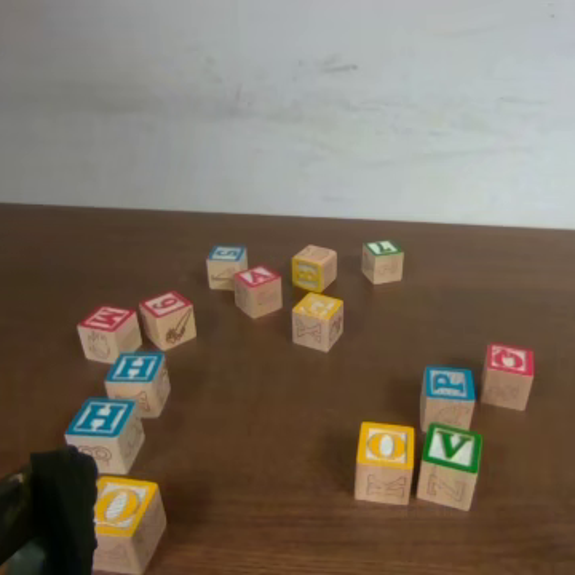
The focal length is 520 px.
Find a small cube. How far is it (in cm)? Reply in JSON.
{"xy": [106, 430], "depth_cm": 28.1}
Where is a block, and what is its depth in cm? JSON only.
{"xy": [384, 484], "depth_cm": 27.7}
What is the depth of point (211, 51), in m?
0.540
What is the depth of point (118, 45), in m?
0.542
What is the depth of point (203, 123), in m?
0.578
